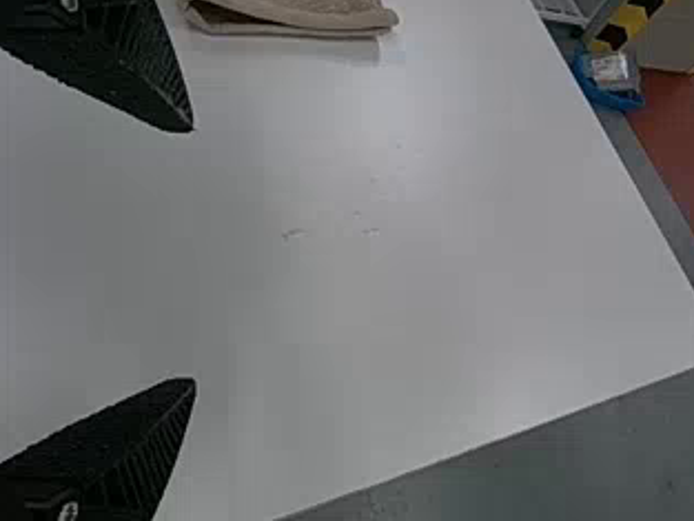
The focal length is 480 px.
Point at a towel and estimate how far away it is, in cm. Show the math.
Pixel: (338, 14)
Edges: (182, 13), (393, 13)
Span in pixels = 393 - 182 = 211 px
Physical span ≈ 16.0 cm
Distance from the camera = focal length · physical span / span in pixels = 480 · 16.0 / 211 = 36.4 cm
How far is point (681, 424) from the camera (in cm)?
142.5
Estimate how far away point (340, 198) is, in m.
0.302
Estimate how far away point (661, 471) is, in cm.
132.0
